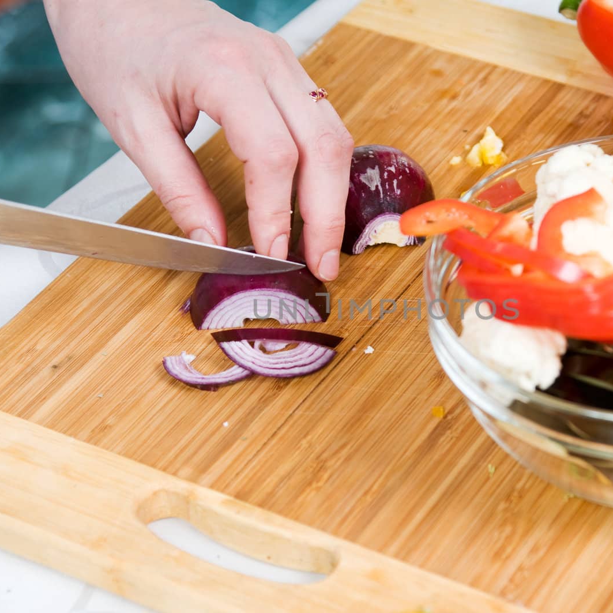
depth from camera for the sliced red onion near [257, 299]
[1] 88.8 cm [2] 56.7 cm [3] 36.1 cm [4] 139.2 cm
Answer: [2]
